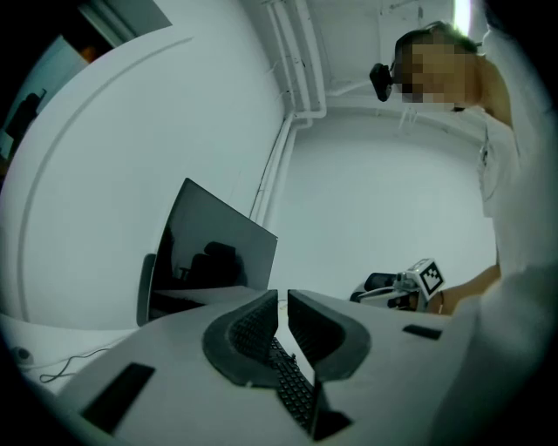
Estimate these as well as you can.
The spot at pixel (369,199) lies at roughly 44 inches from the camera.
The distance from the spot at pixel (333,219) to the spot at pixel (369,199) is 17 inches.
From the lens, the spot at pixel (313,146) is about 61 inches away.
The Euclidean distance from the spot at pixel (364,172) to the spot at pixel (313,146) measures 29 inches.
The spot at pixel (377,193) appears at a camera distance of 44 inches.
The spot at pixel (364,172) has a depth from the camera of 48 inches.
